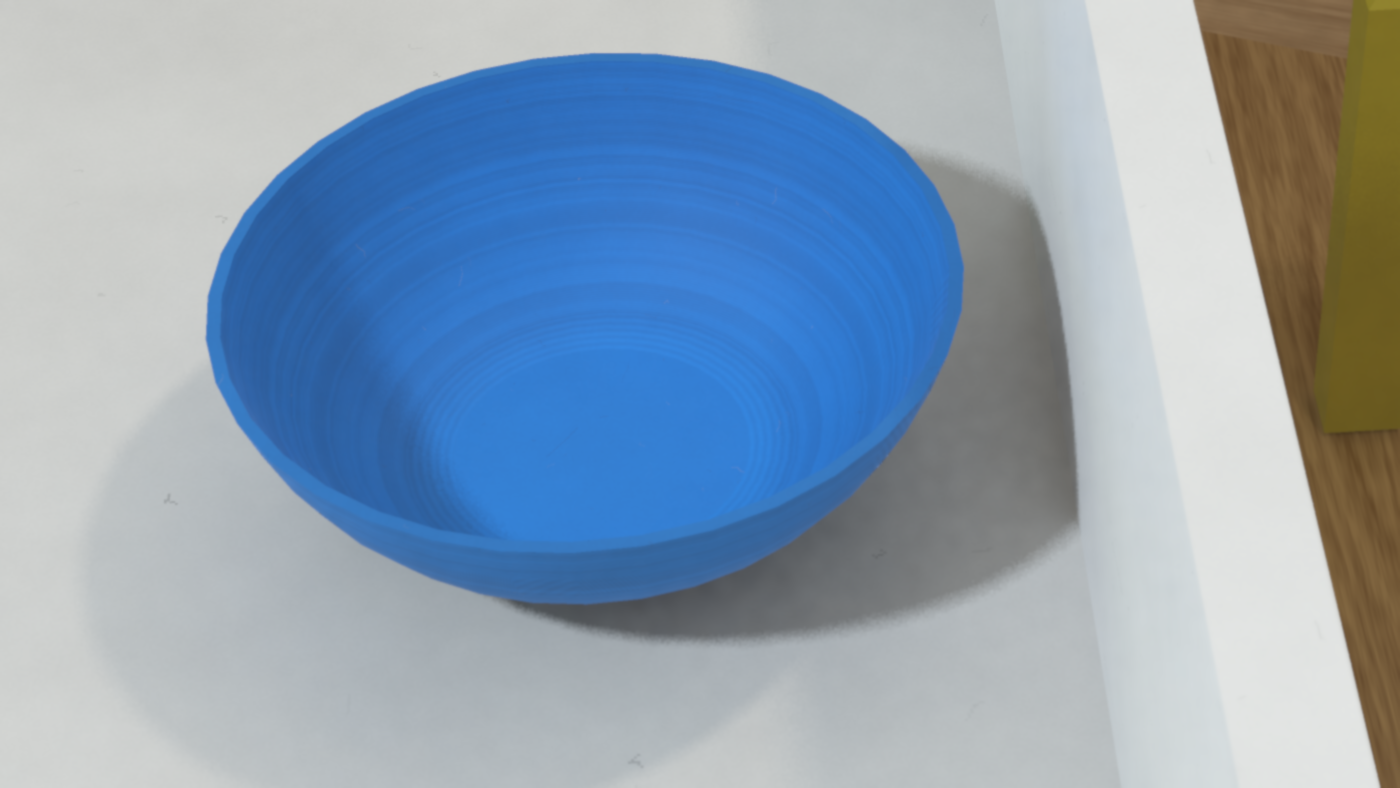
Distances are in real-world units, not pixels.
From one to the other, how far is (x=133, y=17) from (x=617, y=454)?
21.7 centimetres

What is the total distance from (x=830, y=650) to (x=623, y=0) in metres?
0.233

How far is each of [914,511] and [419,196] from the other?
0.133 metres

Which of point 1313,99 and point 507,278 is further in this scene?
point 1313,99

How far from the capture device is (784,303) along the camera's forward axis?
71.4 centimetres

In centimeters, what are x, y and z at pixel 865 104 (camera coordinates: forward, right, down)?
(78.8, 4.0, -7.1)

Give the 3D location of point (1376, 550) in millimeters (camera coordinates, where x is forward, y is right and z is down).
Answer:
(1926, 405, 94)

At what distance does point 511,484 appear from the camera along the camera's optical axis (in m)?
0.691

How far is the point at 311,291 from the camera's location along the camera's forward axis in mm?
700

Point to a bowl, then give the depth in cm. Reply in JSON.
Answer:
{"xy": [586, 321], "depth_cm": 72.7}

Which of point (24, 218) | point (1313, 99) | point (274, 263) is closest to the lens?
point (274, 263)

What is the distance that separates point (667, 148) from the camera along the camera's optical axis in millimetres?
725

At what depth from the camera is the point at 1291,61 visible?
7.479 feet

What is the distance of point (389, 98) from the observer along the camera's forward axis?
2.626 ft

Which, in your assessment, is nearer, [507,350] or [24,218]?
[507,350]

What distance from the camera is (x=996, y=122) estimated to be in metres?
0.780

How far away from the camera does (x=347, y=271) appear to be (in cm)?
70.8

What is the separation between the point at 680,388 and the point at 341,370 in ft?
0.244
